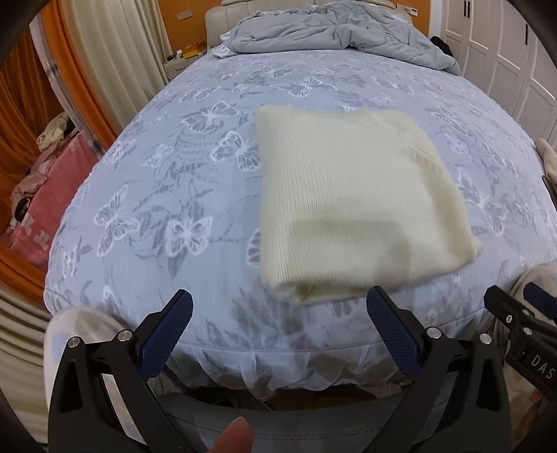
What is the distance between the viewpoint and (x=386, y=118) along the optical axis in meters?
0.242

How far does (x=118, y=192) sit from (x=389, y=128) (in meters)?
0.447

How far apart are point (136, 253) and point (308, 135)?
0.254m

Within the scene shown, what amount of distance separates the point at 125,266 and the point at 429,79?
1.123 m

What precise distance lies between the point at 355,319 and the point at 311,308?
0.148 ft

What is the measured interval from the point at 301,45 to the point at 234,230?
1045mm

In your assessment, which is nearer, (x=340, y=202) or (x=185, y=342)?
(x=340, y=202)

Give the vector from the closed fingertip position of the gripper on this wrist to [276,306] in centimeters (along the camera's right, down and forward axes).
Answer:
(0.0, 4.0, 6.3)

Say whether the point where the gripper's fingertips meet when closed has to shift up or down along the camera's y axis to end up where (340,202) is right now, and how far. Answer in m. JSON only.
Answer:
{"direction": "up", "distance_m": 0.053}

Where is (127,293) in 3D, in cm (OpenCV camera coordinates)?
(-18.7, 8.3, 20.9)

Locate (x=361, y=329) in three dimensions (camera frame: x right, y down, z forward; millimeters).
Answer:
(80, 97, 177)

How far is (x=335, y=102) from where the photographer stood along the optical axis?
0.400 m

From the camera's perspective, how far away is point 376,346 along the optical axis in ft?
0.565

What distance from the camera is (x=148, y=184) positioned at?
1.014 feet

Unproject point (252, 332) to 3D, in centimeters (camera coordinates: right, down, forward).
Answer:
(-2.4, 10.1, 18.8)

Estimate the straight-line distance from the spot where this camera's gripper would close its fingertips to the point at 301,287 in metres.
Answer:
0.037

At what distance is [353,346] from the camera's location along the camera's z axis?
175mm

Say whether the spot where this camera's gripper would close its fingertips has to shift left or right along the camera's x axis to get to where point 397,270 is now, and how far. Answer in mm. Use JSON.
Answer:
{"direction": "right", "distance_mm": 97}

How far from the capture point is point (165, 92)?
24.39 inches

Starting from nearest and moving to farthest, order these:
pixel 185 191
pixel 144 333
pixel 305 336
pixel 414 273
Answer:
pixel 144 333 < pixel 414 273 < pixel 305 336 < pixel 185 191

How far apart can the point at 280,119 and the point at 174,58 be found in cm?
205.7

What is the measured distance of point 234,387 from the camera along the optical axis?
0.246 metres

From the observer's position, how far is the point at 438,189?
0.548 ft

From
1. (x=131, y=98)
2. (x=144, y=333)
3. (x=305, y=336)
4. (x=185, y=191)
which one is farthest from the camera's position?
(x=131, y=98)

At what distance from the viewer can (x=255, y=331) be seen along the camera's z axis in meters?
0.188

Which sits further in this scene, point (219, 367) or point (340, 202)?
point (219, 367)

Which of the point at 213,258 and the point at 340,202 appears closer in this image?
the point at 340,202
